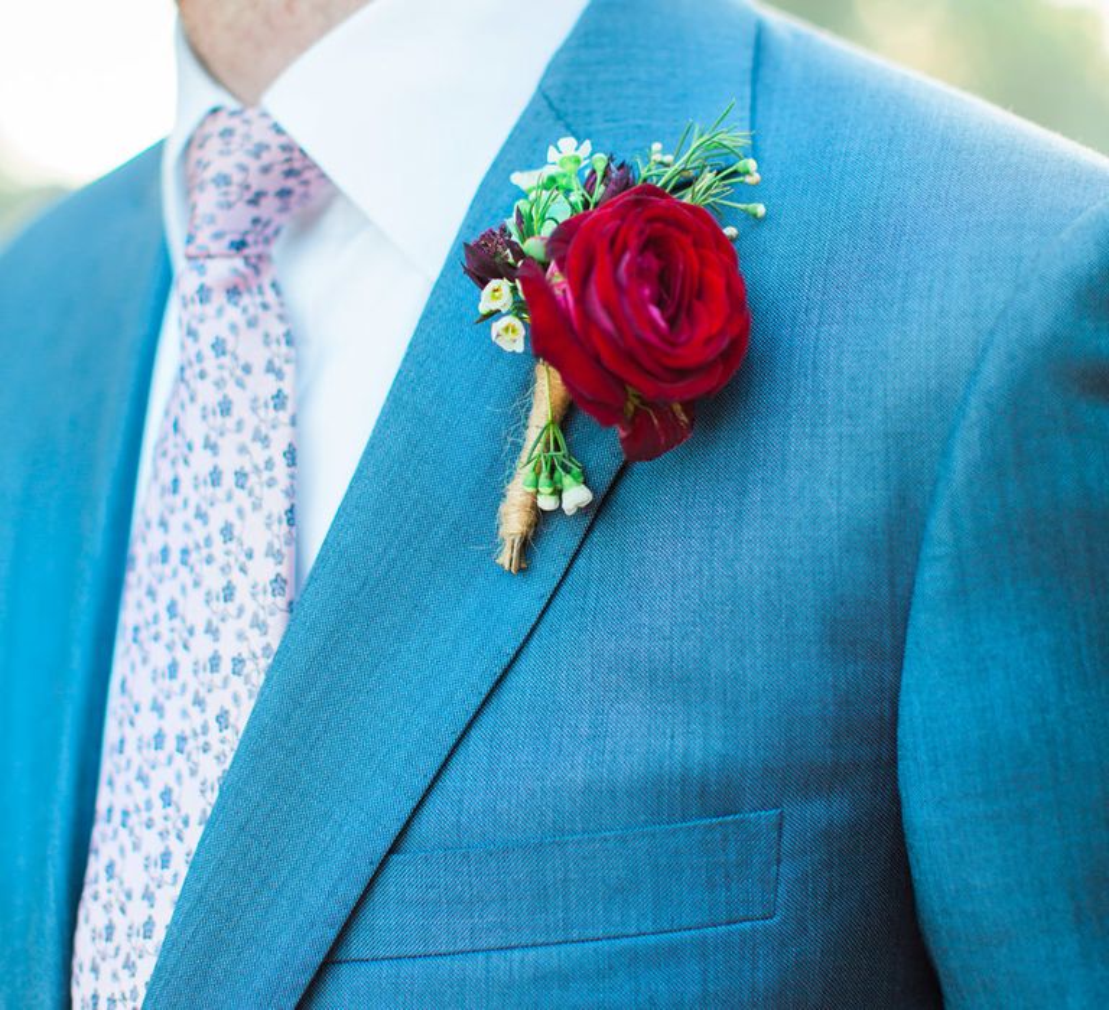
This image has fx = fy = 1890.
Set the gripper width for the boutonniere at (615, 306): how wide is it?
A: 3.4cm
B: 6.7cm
B
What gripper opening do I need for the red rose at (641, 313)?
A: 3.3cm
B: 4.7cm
B
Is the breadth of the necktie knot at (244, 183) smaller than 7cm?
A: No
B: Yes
B
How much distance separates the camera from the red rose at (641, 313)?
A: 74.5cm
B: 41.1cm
B
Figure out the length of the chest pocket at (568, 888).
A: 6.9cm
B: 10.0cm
B
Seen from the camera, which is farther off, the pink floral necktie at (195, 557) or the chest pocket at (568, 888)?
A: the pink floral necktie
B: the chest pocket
A
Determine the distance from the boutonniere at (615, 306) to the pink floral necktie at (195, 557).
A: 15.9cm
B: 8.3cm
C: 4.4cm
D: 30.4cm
A
